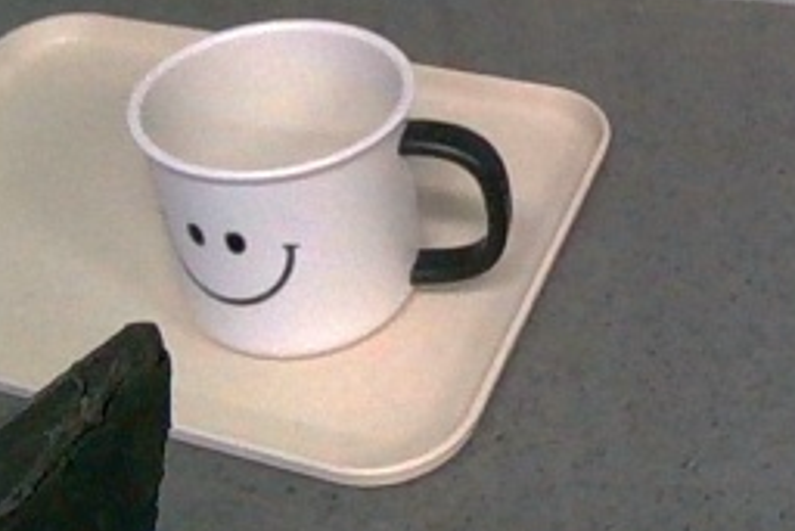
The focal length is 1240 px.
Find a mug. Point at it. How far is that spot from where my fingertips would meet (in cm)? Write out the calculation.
Where the fingertips would meet: pixel (678, 367), depth ≈ 10.0 cm
Mug: pixel (274, 128), depth ≈ 45.4 cm
Ahead = object depth - fingertip depth = 45.4 - 10.0 = 35.4 cm
Right of the fingertips ≈ -12.0 cm
Down from the fingertips ≈ -0.8 cm
Total distance = sqrt(ahead^2 + right^2 + down^2) = sqrt(35.4^2 + (-12.0)^2 + (-0.8)^2) = 37.4 cm
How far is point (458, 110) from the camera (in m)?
0.568
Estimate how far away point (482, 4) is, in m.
0.658
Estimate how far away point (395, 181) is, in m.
0.410
